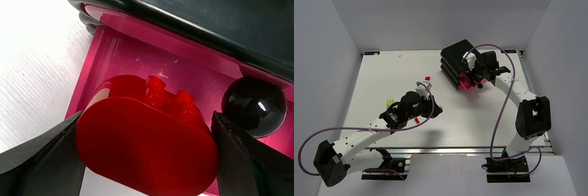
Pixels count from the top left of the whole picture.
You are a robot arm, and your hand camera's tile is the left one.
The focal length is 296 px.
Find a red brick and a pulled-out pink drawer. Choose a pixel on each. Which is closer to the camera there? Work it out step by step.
Red brick: at (149, 152), depth ~ 11.9 cm
Pulled-out pink drawer: at (104, 55), depth ~ 19.0 cm
Compare the depths: 11.9 < 19.0
Answer: red brick
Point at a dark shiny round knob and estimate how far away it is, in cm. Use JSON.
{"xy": [254, 105], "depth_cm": 13.6}
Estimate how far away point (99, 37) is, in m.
0.176
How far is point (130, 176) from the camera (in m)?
0.123
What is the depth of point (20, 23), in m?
0.261
